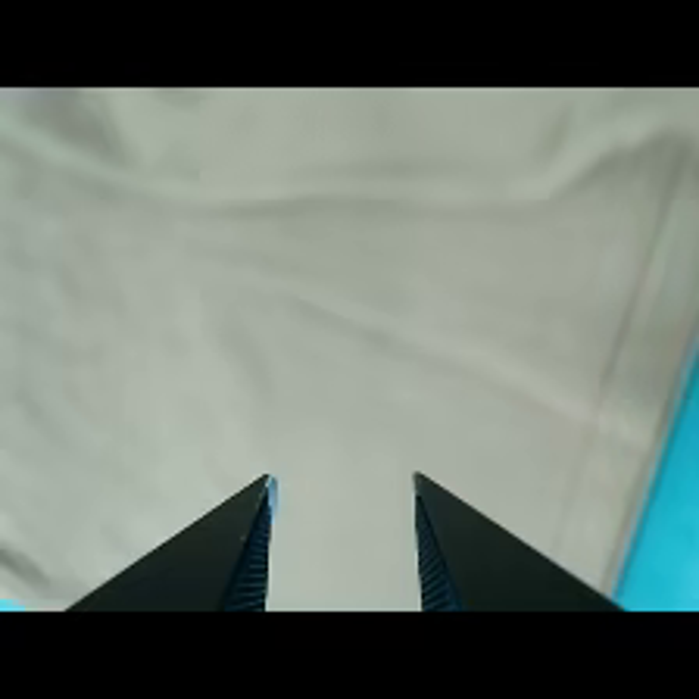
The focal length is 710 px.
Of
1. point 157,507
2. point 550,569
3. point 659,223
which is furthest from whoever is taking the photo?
point 157,507

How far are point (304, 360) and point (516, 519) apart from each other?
0.11 m

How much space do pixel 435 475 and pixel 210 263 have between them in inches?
5.01

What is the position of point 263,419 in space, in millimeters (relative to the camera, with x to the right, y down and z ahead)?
(-17, 14, 313)

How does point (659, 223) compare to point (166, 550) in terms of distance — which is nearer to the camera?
point (166, 550)

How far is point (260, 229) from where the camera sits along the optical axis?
283 mm

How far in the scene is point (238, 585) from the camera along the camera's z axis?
5.22 inches

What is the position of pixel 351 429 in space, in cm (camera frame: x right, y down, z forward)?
(2.0, 1.7, 29.9)

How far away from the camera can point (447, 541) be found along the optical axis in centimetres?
13.0

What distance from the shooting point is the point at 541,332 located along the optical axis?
25.6 cm

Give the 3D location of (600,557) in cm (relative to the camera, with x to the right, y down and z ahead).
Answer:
(11.5, 6.5, 27.7)

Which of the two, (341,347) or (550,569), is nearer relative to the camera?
(550,569)

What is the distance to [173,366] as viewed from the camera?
1.054ft

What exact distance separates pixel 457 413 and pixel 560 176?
0.308ft

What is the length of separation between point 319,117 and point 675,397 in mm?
159

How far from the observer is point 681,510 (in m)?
0.26

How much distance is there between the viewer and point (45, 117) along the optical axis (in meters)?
0.30

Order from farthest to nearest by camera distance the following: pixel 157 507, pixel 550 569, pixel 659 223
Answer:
pixel 157 507, pixel 659 223, pixel 550 569

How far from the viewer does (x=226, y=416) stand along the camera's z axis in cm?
32.0

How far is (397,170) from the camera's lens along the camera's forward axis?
0.26 metres

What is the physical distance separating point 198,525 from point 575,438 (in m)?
0.18

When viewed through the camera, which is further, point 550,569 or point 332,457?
point 332,457
